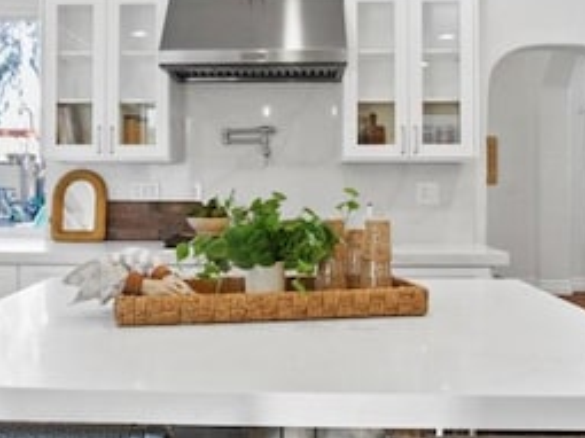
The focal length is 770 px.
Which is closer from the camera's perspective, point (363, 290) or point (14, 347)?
point (14, 347)

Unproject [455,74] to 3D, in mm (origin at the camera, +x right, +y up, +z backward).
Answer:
(816, 730, -3888)

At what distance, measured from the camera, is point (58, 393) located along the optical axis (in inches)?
43.4

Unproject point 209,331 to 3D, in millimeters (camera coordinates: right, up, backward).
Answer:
(-167, -225, -1547)

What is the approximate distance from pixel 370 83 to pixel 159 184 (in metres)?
1.25

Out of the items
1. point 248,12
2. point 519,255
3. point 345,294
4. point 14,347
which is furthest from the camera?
point 519,255

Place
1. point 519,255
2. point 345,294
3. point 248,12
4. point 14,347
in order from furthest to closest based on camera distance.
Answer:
1. point 519,255
2. point 248,12
3. point 345,294
4. point 14,347

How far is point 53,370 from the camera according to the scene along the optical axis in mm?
1205

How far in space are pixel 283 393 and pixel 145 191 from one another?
3186 millimetres

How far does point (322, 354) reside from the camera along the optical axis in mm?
1340

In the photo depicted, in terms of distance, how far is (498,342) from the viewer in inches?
57.3

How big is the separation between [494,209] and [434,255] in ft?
14.2

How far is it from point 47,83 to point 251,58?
1.09 m

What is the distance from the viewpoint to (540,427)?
43.7 inches

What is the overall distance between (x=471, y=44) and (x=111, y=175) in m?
2.01

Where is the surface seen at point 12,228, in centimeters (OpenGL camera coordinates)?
(-161, -5, -438)

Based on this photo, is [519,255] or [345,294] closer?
[345,294]

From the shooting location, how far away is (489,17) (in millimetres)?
4210

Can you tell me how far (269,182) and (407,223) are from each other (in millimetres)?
769

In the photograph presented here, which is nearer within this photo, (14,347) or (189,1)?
(14,347)

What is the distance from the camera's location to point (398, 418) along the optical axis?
43.1 inches

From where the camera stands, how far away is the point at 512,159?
25.4ft

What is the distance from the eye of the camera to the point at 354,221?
415 cm
